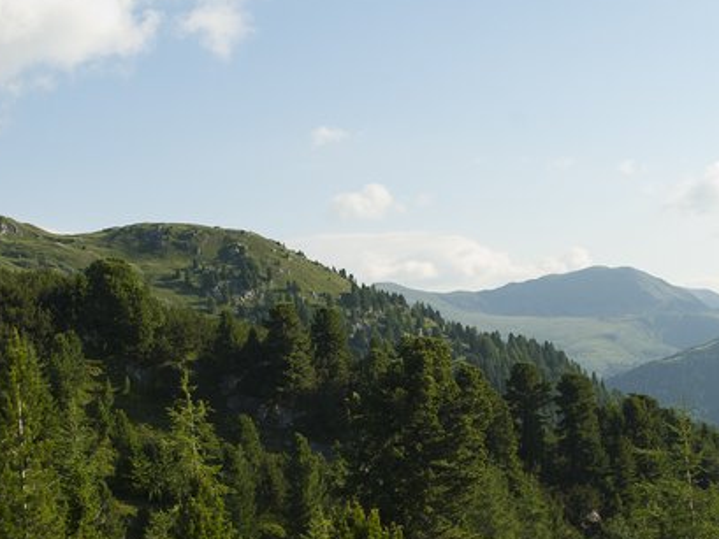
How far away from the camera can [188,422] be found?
2454 inches

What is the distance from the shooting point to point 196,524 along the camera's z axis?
35.1 m

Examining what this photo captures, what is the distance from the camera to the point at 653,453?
32324 mm

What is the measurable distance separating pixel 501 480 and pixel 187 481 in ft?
93.6

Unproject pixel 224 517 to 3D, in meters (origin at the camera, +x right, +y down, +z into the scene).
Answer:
(-6.17, 11.29, 39.40)

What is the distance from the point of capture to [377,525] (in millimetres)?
32461

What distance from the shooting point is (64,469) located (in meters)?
46.4

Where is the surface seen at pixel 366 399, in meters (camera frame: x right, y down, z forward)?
(0.39, 8.89, 59.77)

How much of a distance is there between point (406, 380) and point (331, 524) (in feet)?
37.5

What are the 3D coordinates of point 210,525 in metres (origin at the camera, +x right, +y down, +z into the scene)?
(-6.11, 10.49, 35.31)

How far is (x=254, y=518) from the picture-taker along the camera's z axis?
68295mm

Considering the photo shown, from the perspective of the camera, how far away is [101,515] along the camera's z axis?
52264 mm

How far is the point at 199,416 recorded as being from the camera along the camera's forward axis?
7226 cm

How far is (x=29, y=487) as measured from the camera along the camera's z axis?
33919mm
